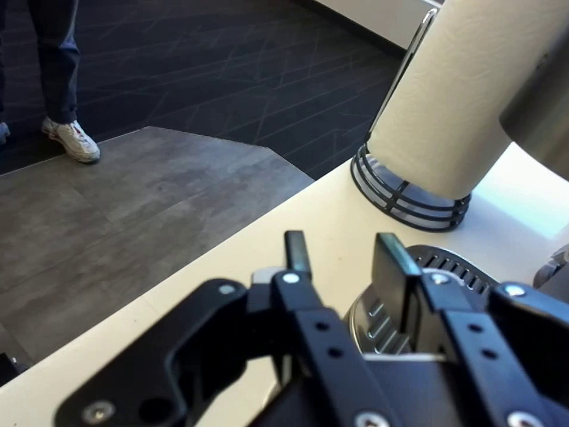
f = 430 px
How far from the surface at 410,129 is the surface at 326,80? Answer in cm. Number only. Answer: 246.1
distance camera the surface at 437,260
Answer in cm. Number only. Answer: 46.7
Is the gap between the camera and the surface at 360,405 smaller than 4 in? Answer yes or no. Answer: yes
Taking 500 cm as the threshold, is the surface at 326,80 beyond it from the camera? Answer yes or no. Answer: no
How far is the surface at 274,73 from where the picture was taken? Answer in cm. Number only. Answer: 269.7
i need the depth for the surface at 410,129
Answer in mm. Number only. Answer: 502
